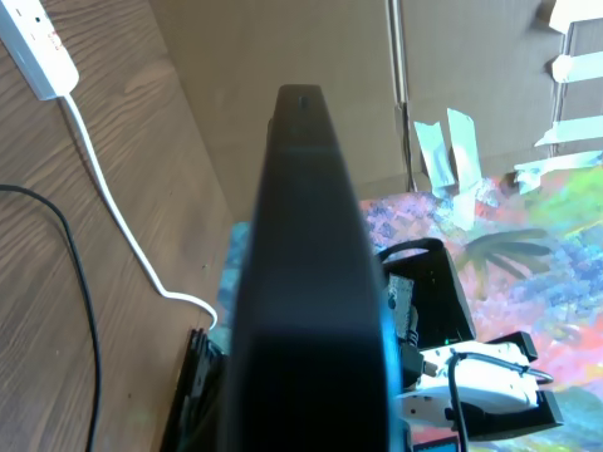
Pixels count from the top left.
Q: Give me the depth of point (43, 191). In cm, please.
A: 38.7 centimetres.
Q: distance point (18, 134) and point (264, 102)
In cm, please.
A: 55.5 centimetres.
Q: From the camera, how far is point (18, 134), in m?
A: 0.366 metres.
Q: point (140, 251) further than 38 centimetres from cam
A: Yes.
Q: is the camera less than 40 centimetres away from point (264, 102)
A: No.
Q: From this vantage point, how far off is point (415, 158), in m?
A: 0.945 metres.
